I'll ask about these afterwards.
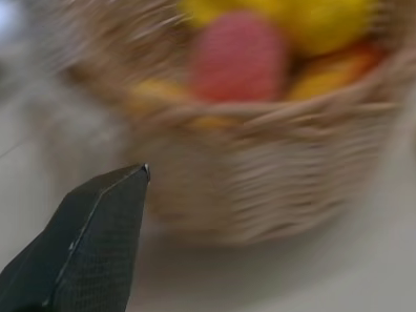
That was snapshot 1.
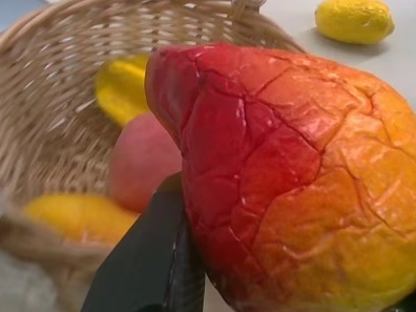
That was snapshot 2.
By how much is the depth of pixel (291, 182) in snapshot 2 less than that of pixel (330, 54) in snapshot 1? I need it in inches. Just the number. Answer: 7.2
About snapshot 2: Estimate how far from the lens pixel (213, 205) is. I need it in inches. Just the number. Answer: 2.6
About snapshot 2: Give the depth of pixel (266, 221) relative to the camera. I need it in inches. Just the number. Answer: 2.4
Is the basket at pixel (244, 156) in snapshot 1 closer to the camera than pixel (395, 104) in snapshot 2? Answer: no
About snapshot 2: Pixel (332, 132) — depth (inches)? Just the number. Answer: 2.4
